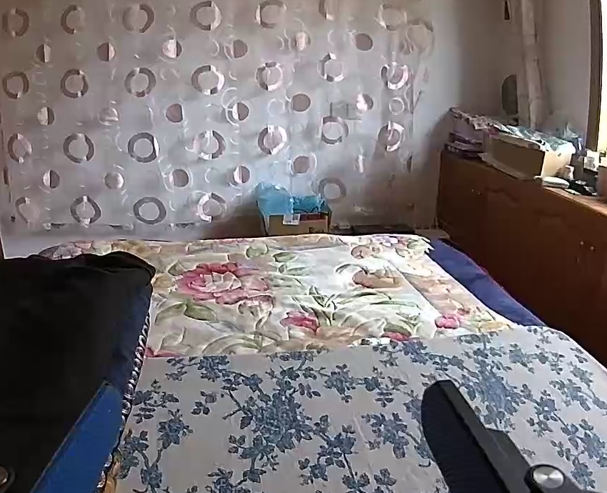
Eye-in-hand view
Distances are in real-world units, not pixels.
1. how far away is the point at [318, 62] from the point at [129, 16]
~0.91 meters
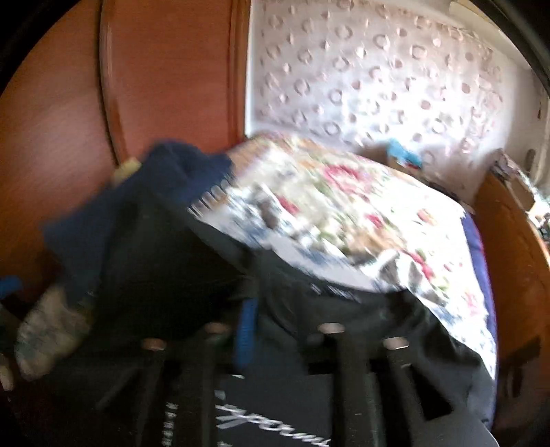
2. how far away is the point at [239, 204] from the point at [348, 179]
~0.56 meters
